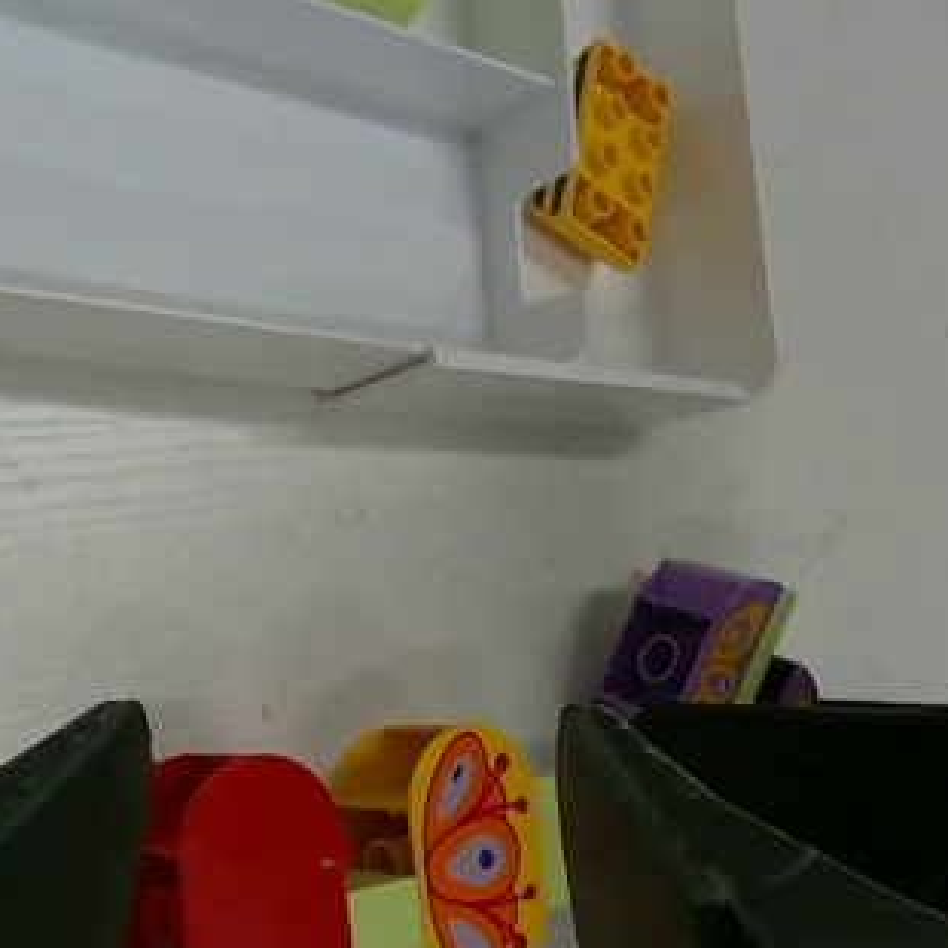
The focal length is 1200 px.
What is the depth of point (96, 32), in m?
0.265
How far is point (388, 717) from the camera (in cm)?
30.1
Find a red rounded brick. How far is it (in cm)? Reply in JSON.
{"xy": [248, 903], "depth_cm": 23.7}
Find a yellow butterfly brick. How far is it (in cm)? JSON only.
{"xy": [474, 861], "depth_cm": 27.3}
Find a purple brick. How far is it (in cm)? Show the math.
Location: (690, 638)
Opposite edges: (623, 628), (768, 664)
Size in the image = √((768 - 623)² + (664 - 628)²) = 149 px
True size ≈ 4.0 cm
Distance from the camera = focal length · true size / size in the image = 1200 · 4.0 / 149 = 32.2 cm
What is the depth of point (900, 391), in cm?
47.7
